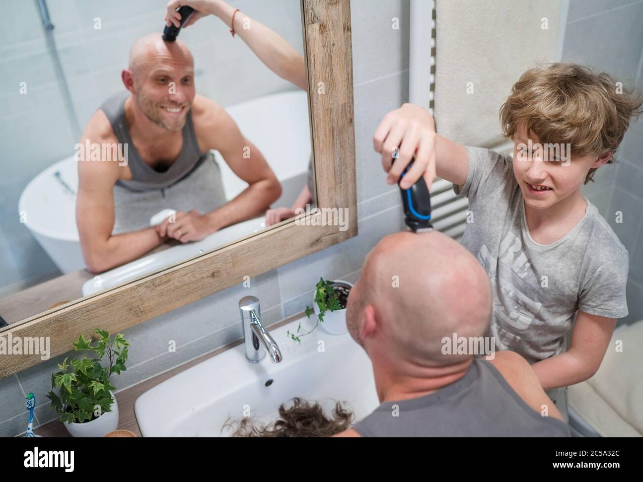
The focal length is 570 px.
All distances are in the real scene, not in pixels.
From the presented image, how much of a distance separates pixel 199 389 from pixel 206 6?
783mm

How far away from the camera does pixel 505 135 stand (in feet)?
3.77

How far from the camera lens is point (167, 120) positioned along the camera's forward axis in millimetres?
1071

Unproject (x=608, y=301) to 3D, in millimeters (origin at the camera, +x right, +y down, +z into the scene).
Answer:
(548, 116, 1084)

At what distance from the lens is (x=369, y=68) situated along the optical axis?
3.96ft

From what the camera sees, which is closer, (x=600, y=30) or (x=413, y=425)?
(x=413, y=425)

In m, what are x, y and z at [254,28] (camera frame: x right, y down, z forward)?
(-0.12, -0.40, 1.06)

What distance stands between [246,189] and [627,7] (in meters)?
1.24

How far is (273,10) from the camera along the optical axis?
1054 millimetres

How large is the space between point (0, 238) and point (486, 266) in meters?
0.93

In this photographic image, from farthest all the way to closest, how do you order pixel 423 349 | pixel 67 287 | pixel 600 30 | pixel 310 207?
pixel 600 30 > pixel 310 207 > pixel 67 287 > pixel 423 349

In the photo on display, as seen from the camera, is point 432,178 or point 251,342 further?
point 251,342

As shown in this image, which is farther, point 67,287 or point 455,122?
point 455,122

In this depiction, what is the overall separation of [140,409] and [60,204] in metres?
0.47

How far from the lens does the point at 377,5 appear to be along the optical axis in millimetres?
1147

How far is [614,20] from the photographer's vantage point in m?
1.61

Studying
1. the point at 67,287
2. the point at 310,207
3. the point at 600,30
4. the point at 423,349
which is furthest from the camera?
the point at 600,30

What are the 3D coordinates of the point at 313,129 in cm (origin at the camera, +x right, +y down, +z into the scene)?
(-2, -23, 119)

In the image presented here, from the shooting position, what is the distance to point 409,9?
119 centimetres

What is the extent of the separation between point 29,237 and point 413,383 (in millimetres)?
711

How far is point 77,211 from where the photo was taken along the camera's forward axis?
3.41ft

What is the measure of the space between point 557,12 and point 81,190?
1182 mm
